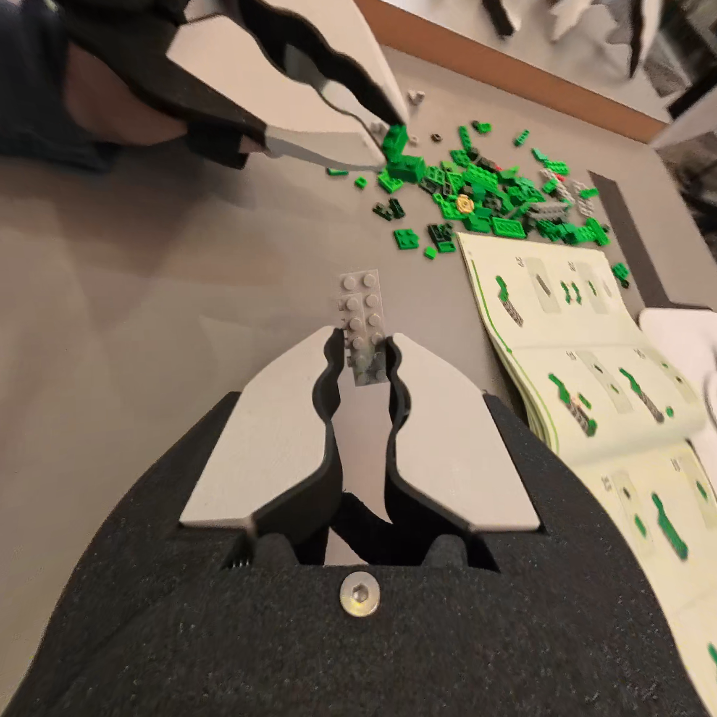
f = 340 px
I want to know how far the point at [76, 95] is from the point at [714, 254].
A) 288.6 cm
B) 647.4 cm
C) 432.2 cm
A
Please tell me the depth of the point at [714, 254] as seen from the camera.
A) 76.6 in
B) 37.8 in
A
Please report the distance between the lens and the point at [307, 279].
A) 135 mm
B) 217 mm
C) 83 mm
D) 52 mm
B
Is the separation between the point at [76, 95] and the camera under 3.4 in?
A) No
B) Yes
A
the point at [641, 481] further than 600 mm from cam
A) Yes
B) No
B
